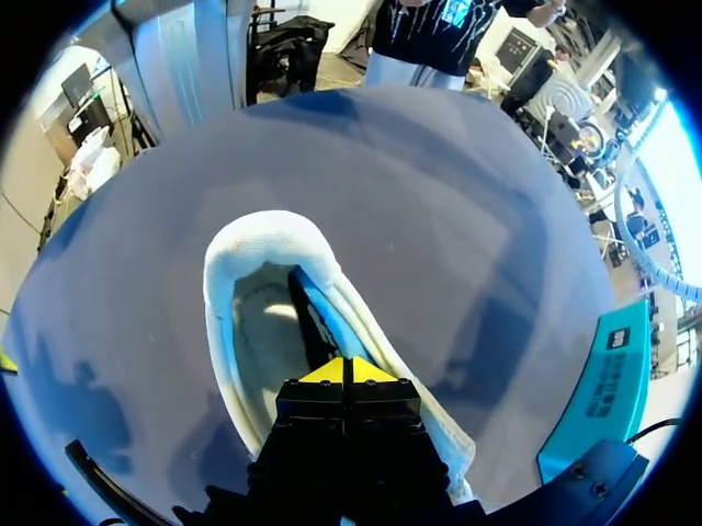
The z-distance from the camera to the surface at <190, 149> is 211 millimeters.
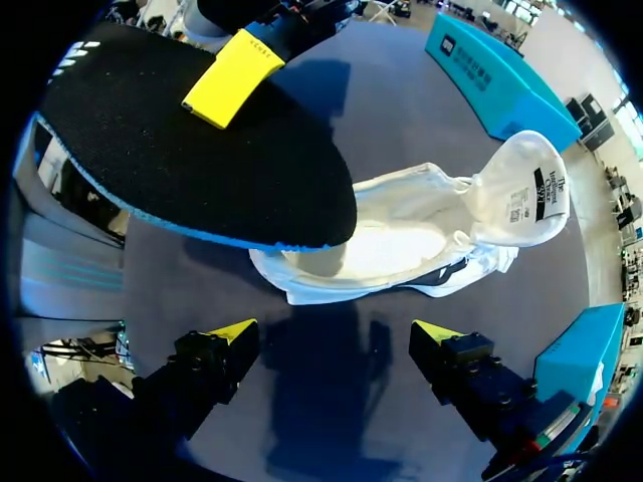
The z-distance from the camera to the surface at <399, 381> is 192 millimeters.
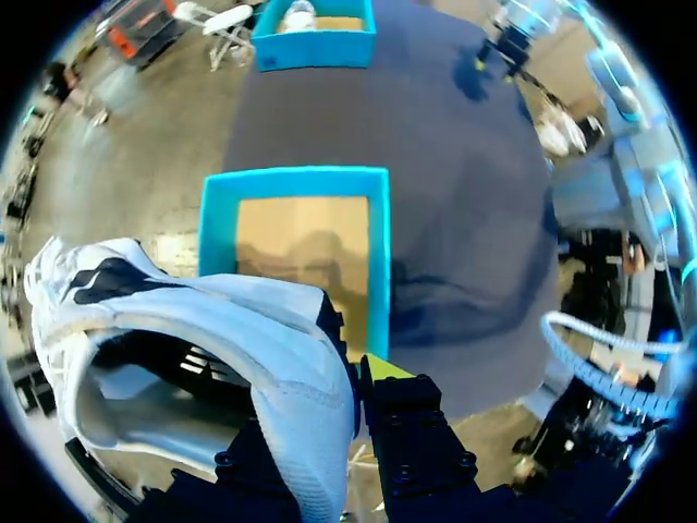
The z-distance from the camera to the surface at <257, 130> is 453 millimeters.
